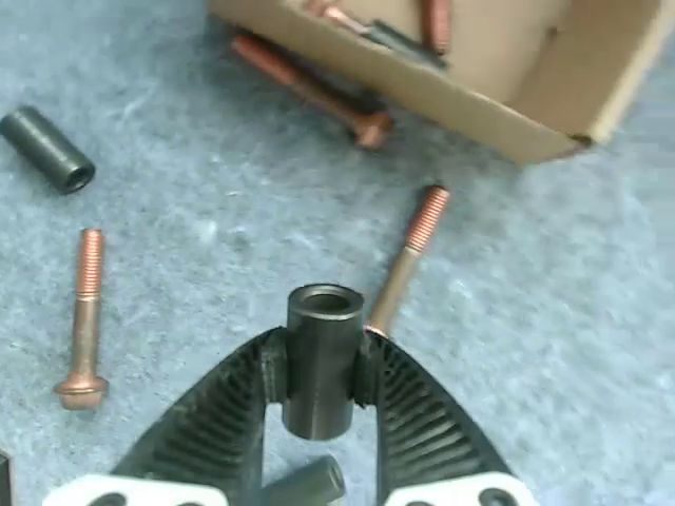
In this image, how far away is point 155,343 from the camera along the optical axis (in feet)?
0.68

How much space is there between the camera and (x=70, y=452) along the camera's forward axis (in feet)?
0.69

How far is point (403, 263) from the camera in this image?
196 mm

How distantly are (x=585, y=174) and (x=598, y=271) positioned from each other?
1.62 inches

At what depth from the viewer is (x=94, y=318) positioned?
7.93 inches

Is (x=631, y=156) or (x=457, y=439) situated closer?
(x=457, y=439)

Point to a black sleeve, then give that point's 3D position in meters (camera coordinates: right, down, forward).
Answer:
(321, 364), at (-0.007, 0.026, 0.110)

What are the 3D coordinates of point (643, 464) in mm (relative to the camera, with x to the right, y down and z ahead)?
(129, 92, 208)

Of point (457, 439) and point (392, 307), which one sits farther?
point (392, 307)

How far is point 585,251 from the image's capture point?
202 mm

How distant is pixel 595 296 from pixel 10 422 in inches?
10.32

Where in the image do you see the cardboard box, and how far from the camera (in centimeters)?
[496,106], 14.9 centimeters

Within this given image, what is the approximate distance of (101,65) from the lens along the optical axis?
0.20 m

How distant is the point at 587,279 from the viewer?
0.20 meters

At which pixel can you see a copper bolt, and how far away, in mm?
(405, 257), 196 mm

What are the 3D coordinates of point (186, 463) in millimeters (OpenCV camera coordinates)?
(-27, 35, 80)

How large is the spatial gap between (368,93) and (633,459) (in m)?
0.20

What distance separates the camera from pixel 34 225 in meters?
0.21

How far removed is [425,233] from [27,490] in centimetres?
21.2
